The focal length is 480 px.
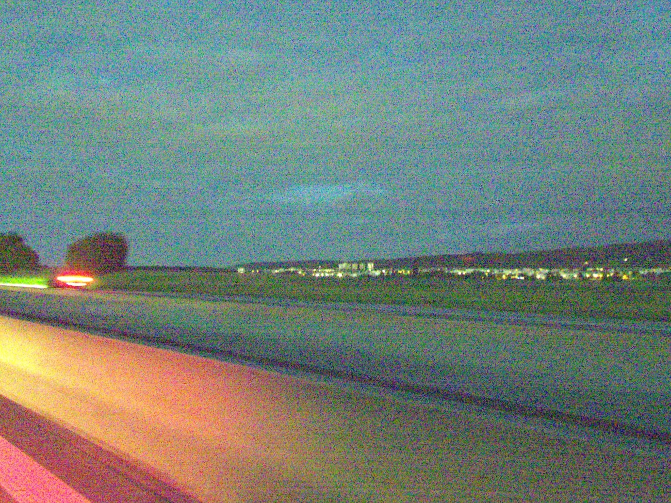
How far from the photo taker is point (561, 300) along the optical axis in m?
21.9

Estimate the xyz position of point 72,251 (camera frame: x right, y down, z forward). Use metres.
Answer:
(-33.24, -0.09, 59.79)

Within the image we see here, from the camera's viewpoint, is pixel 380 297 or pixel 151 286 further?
pixel 151 286

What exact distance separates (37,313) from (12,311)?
77.0 inches

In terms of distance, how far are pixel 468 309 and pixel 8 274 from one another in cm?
7812

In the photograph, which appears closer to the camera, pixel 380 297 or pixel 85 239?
pixel 380 297

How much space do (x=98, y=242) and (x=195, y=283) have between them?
2347cm

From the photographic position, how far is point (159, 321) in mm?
9546

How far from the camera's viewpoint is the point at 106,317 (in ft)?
35.7

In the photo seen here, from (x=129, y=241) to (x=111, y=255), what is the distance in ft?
12.6

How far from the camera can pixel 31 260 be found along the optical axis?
70.5 m

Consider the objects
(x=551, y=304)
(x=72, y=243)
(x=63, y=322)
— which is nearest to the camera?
(x=63, y=322)

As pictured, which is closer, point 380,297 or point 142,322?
point 142,322

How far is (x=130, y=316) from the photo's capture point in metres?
10.2

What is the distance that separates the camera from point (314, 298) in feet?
96.0

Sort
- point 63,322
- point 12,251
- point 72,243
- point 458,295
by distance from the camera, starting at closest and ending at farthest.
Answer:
1. point 63,322
2. point 458,295
3. point 72,243
4. point 12,251

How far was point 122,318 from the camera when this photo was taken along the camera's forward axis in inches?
409

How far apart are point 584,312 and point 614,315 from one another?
3.76 ft

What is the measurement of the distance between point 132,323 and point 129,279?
137 ft

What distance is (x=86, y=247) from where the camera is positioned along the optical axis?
5839cm

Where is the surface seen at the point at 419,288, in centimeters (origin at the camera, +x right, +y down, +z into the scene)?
(540, 235, 3140)

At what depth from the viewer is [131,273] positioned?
55271 millimetres

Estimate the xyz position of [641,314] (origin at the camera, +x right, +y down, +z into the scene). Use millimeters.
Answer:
(11084, 2203, 18002)
